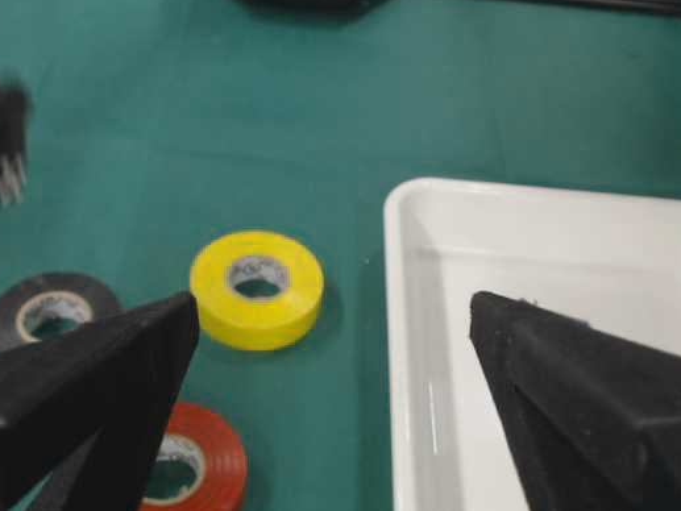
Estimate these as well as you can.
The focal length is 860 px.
**Question:** Is the gap between the camera and the surface at (329, 278) smaller than 70 centimetres? (yes/no)
**Answer:** Yes

**Question:** Need to know if the surface at (66, 4) is further from the camera than the surface at (498, 389). (yes/no)
**Answer:** Yes

**Question:** What distance is there between the surface at (668, 244) and the surface at (366, 349)?
**Answer:** 20.6 centimetres

**Question:** What's the distance to the surface at (632, 456) from the camera position?
**Answer:** 8.7 centimetres

**Question:** Taking depth into account, what's the distance between the surface at (632, 456) and the surface at (131, 36)?
**Answer:** 61.8 centimetres

**Question:** What's the spatial distance between the surface at (329, 278) and the surface at (66, 4)?
**Answer:** 34.0 centimetres

**Question:** So how much further back is the surface at (131, 36) than the surface at (668, 244), then?
**Answer:** 12.6 centimetres

